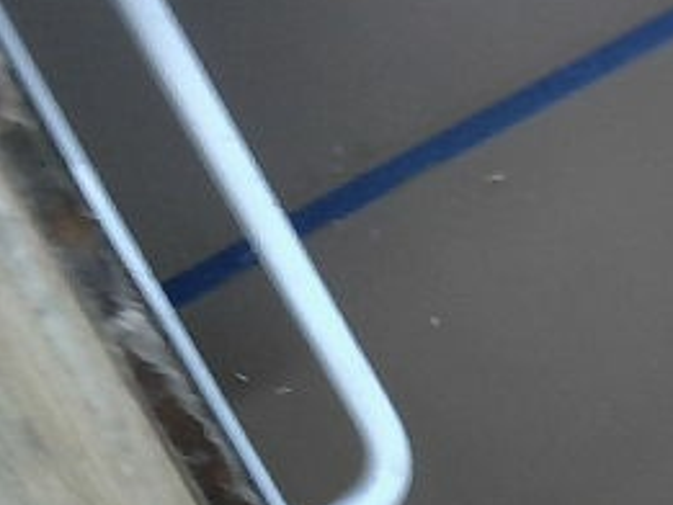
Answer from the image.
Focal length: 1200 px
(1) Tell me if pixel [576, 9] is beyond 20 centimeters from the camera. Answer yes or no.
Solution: Yes
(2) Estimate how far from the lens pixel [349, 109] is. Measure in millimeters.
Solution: 402
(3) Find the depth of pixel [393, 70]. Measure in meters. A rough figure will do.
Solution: 0.40
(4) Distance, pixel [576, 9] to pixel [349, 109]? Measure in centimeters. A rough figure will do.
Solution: 8
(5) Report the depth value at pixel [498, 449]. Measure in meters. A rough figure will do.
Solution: 0.40
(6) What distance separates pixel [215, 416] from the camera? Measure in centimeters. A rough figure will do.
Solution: 23
